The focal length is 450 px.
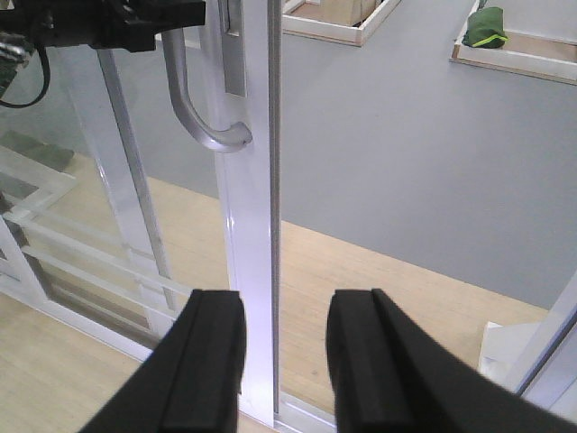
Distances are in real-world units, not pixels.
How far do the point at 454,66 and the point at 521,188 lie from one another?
102.5cm

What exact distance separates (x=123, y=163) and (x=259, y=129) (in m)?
0.268

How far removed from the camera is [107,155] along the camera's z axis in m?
0.640

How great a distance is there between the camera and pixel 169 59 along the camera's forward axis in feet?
1.337

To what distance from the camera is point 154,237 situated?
75.5cm

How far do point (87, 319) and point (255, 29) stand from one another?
3.163 feet

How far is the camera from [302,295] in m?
1.239

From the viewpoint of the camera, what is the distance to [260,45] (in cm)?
41.5

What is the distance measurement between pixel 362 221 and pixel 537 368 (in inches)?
39.24

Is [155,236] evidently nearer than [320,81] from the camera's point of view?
Yes

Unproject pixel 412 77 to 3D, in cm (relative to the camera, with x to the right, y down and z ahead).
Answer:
(62.7, -64.4, 230.6)

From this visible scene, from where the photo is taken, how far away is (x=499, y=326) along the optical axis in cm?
114.2

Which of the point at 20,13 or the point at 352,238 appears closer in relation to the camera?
the point at 20,13

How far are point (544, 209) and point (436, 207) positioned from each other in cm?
37.0

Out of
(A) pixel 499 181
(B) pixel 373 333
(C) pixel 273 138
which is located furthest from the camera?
(A) pixel 499 181

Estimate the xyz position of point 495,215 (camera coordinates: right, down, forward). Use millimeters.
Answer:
(702, 45, 1542)

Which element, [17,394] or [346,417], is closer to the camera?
[346,417]

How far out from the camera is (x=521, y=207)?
1571 millimetres

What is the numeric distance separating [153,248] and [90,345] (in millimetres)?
516

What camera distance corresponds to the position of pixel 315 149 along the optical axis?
1.817m

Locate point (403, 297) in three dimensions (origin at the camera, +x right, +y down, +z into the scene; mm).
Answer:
(315, 266, 1249)

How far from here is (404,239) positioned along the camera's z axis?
4.750 ft

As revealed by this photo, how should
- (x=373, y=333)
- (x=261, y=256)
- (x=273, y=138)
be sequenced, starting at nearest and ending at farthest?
(x=373, y=333)
(x=273, y=138)
(x=261, y=256)
